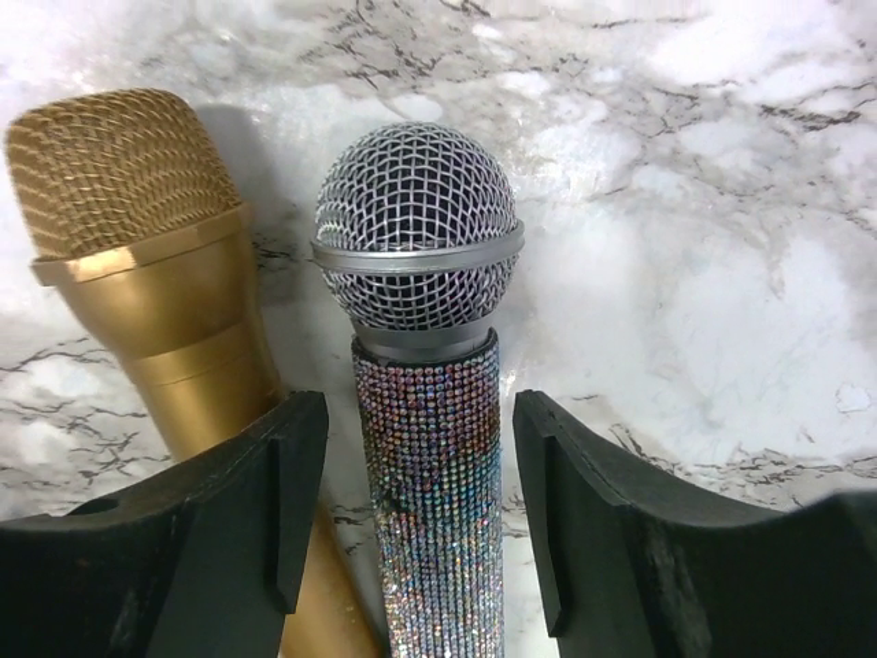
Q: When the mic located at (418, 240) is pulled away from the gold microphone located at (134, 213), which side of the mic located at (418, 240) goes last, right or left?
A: left
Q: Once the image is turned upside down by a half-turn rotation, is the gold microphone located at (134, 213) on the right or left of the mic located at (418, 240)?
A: right
